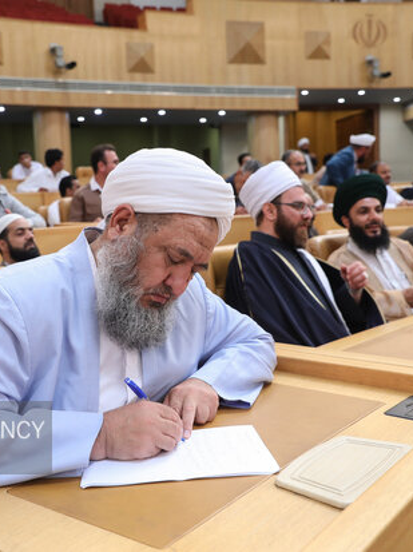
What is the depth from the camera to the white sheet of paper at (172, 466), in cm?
109.4
